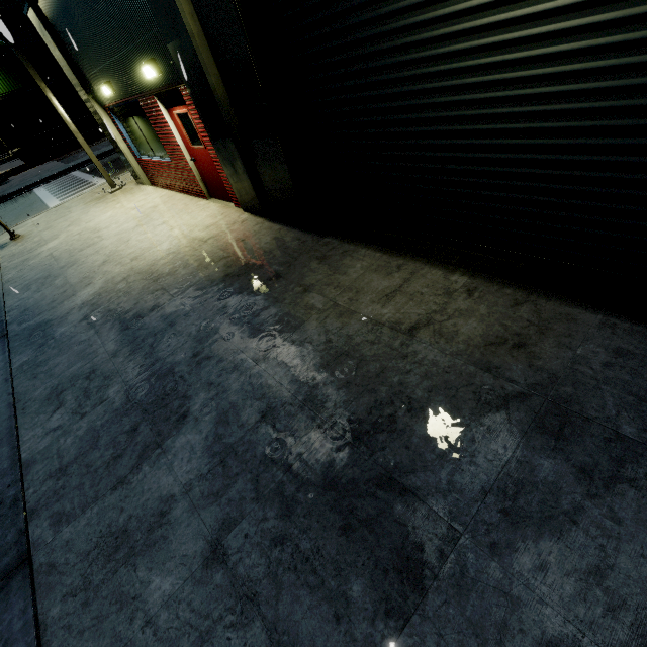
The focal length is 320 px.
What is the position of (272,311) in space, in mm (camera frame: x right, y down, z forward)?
(-686, -156, 4348)

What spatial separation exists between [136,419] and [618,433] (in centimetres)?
437

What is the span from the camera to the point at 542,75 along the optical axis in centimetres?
273

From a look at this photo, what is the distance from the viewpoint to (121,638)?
7.20ft

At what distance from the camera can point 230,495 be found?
2.70m

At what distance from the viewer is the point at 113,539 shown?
2.70 meters

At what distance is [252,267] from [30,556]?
4131mm

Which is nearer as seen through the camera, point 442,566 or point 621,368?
point 442,566

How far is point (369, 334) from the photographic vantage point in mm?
3586

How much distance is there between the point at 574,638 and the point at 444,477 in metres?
0.95

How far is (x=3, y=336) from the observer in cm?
596

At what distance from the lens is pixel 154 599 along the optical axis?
90.7 inches

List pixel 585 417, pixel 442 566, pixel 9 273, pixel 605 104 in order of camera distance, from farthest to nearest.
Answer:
pixel 9 273, pixel 605 104, pixel 585 417, pixel 442 566

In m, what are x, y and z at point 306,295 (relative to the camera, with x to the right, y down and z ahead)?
(-0.23, -0.38, 4.40)

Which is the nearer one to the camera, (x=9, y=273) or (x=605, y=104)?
(x=605, y=104)

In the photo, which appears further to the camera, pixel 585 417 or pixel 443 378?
pixel 443 378

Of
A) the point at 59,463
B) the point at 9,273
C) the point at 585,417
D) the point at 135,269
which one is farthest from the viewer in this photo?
the point at 9,273

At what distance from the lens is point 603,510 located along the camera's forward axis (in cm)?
200

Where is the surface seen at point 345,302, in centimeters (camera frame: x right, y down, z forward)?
(27, -26, 408)

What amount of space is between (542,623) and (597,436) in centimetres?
125

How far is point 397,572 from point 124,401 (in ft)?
11.2

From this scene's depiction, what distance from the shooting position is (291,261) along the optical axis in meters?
5.16

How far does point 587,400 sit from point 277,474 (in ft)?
8.27
